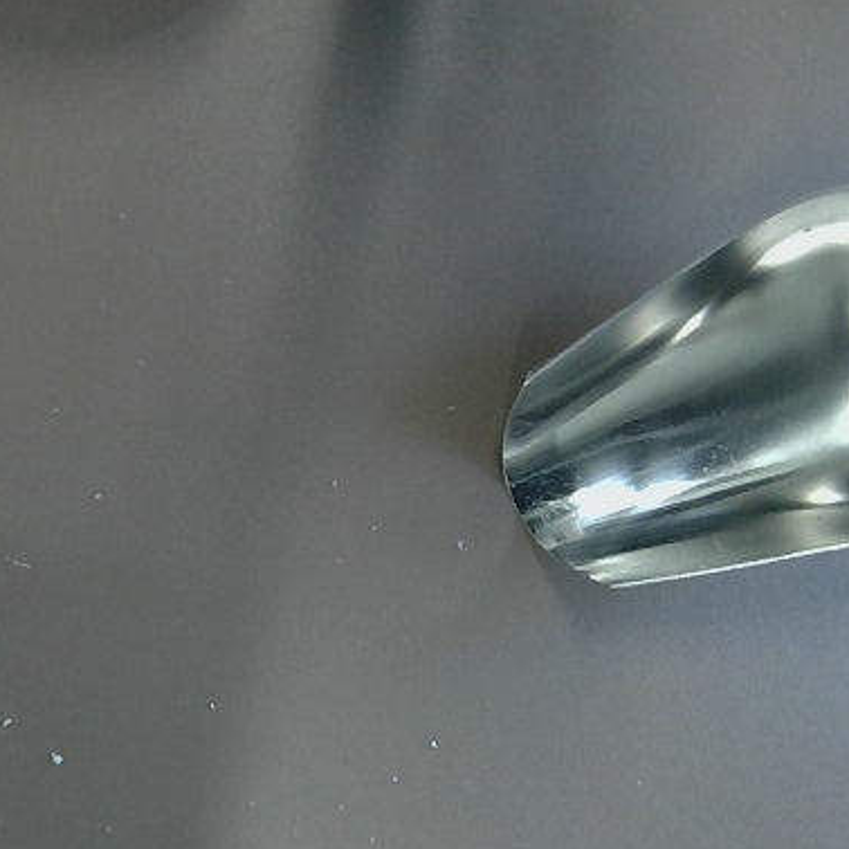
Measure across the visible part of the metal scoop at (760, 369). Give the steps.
Actual size: about 9.5 cm
Endpoints: (736, 238), (796, 556)
Apparent size = sqrt((796 - 736)^2 + (556 - 238)^2) = 324 px
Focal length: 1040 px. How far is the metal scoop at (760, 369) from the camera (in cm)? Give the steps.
Distance from the camera = focal length * actual size / apparent size = 1040 * 9.5 / 324 = 30.5 cm
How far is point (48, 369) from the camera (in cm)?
32.8
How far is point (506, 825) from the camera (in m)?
0.325
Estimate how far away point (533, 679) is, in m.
0.325
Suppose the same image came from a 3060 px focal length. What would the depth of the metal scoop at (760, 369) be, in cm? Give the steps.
Distance from the camera = focal length * actual size / apparent size = 3060 * 9.5 / 324 = 89.7 cm
